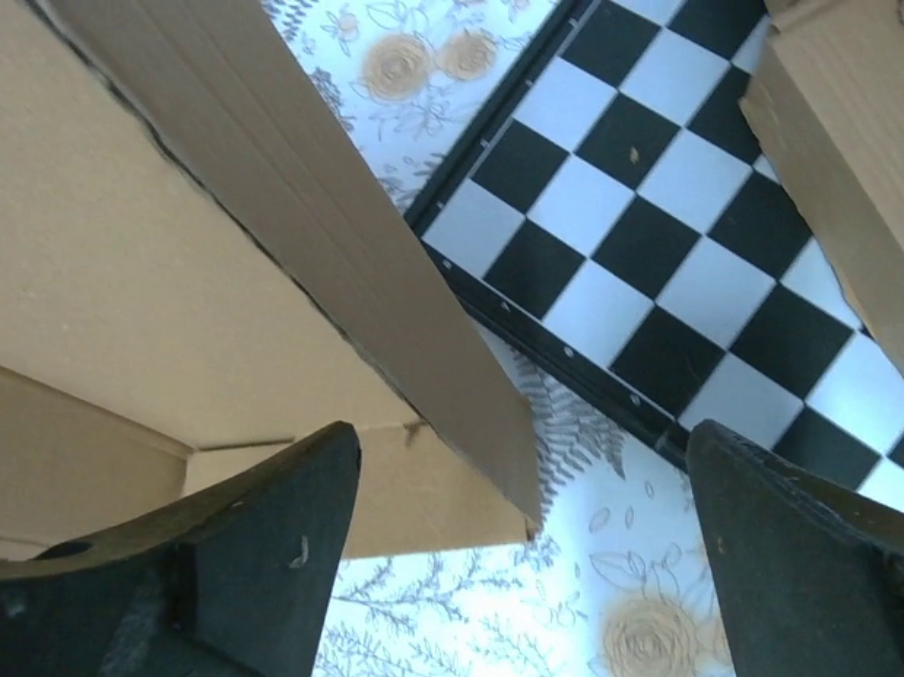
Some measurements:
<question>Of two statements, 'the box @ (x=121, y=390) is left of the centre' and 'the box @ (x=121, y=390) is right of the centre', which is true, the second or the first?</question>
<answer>the first</answer>
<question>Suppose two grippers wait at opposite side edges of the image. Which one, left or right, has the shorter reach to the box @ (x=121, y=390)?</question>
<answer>left</answer>
